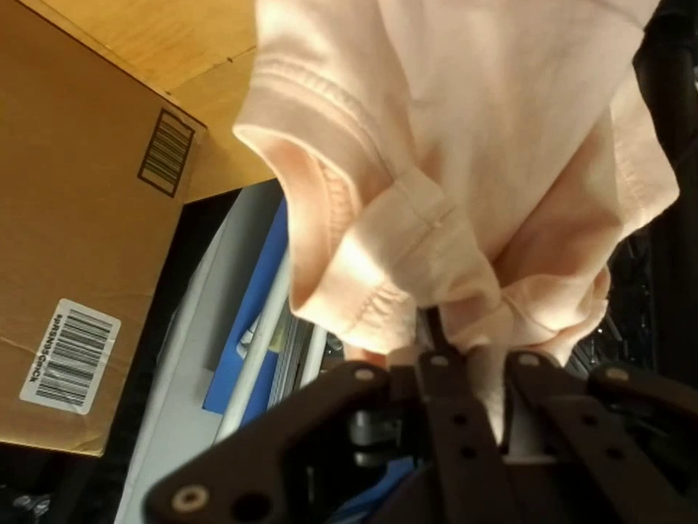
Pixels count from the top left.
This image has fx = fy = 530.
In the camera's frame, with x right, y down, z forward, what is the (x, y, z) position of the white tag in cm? (-21.7, 8.1, 39.8)
